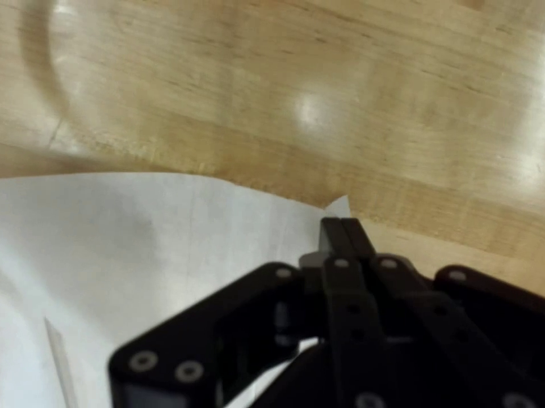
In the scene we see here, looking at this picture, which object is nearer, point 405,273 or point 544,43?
point 405,273

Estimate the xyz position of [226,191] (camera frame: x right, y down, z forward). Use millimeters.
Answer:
(-22, -6, 199)

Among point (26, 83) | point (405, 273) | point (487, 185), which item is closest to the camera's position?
point (405, 273)

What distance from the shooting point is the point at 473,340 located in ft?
0.290

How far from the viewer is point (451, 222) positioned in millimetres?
213

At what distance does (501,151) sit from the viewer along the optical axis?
0.666ft

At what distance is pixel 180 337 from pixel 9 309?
0.502 ft

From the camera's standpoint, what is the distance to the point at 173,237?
0.204 m

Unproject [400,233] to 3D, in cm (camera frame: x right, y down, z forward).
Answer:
(6.5, 1.5, 21.3)

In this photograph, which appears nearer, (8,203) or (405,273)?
(405,273)

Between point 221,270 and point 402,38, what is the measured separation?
0.454 ft

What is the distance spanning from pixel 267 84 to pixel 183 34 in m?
0.041

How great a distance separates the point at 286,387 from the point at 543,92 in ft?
0.622

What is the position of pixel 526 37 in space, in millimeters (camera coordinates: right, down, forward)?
(114, -75, 188)

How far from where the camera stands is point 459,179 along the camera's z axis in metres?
0.206

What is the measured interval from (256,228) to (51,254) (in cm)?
10.0

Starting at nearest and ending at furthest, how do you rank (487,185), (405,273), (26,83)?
1. (405,273)
2. (26,83)
3. (487,185)

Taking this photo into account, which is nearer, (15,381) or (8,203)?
(8,203)

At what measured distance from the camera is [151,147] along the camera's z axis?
190 millimetres

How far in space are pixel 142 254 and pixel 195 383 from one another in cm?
12.9

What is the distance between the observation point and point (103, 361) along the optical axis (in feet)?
0.717

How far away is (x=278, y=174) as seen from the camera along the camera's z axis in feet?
0.651

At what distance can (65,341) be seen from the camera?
21.1 centimetres
